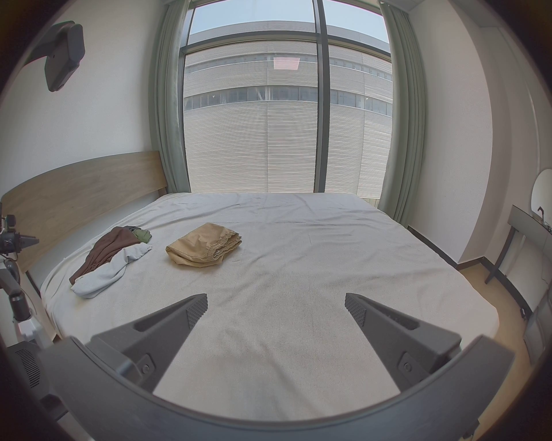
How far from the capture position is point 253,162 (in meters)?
1.417

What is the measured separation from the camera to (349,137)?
4.029 feet

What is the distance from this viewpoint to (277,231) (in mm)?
695

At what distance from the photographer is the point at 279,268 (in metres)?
0.467

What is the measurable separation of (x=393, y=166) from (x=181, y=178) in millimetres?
2119

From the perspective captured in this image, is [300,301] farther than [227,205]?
No

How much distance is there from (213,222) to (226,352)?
0.651m

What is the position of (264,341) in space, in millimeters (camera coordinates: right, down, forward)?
(-23, 252, 259)

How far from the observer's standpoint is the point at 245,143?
4.447 ft

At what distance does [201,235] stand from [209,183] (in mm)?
1055

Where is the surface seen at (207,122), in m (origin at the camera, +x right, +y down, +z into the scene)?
(-0.688, -0.995, 1.265)

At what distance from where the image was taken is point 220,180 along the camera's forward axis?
4.811 ft

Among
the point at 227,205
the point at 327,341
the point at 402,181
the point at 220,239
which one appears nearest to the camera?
the point at 327,341

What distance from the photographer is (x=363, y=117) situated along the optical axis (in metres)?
1.131

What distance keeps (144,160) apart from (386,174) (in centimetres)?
233.2

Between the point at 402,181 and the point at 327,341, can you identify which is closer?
the point at 327,341

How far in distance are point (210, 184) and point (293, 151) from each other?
3.010 feet

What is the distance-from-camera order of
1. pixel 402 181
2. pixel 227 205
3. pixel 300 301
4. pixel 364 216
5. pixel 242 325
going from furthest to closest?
pixel 402 181
pixel 227 205
pixel 364 216
pixel 300 301
pixel 242 325

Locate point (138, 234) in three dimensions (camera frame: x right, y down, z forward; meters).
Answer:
(-0.661, 0.066, 0.561)

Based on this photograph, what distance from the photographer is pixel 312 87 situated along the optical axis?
1128 millimetres

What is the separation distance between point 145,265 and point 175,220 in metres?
0.396

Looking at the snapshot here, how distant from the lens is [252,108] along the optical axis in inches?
48.36

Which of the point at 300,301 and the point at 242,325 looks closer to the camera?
the point at 242,325
